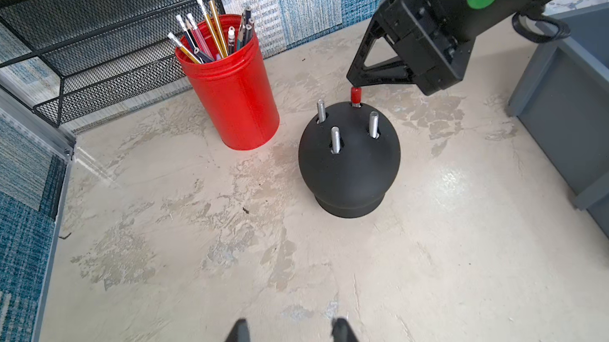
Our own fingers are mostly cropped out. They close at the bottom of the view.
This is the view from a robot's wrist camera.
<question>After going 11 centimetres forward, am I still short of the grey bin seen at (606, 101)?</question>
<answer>Yes.</answer>
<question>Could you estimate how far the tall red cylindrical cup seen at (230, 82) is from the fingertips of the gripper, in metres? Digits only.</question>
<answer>0.311</answer>
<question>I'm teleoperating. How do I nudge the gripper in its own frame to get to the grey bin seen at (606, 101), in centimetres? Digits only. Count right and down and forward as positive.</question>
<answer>[29.7, -2.8, 20.3]</answer>
